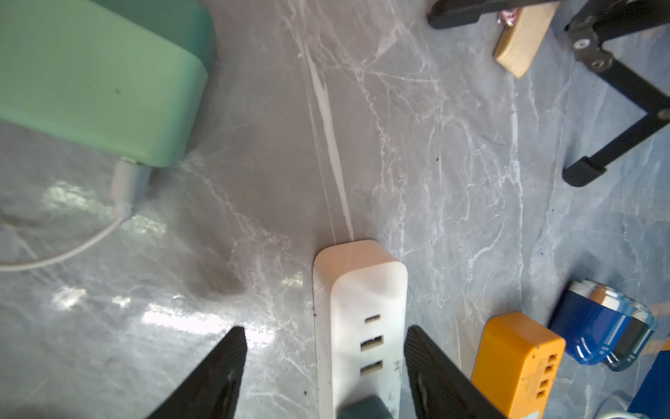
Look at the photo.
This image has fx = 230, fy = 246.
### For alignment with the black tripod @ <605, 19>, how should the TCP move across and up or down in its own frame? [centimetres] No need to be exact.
right by 15, up by 11

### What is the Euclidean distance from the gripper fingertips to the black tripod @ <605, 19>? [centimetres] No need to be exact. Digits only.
20

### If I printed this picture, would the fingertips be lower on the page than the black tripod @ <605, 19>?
yes

